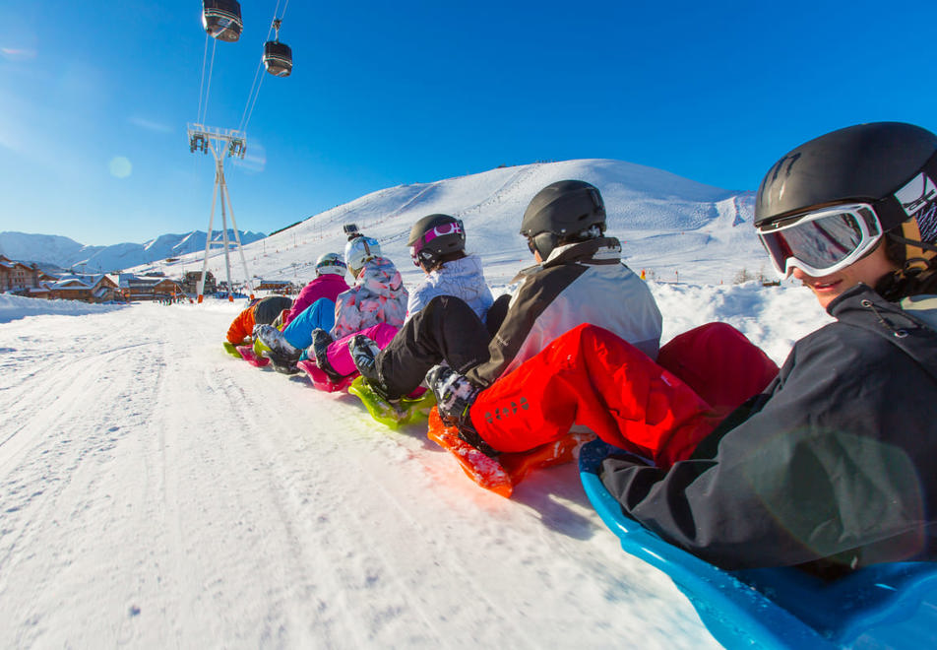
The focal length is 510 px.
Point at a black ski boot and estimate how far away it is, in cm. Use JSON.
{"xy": [457, 404], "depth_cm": 128.0}
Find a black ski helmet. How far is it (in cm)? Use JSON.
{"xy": [563, 215], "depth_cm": 133.1}
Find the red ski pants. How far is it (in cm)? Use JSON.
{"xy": [623, 391], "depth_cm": 99.4}
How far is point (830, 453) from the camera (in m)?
0.710
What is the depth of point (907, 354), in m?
0.672
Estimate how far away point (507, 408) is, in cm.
111.8
